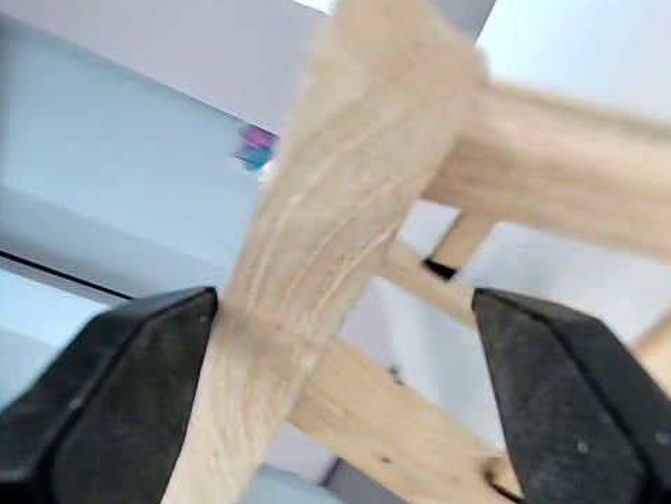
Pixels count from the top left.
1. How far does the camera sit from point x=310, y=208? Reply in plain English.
0.091 m, roughly.
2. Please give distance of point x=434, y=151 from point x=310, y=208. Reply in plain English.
Roughly 0.027 m in a straight line.
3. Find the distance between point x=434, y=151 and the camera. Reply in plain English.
Estimated at 0.088 m.
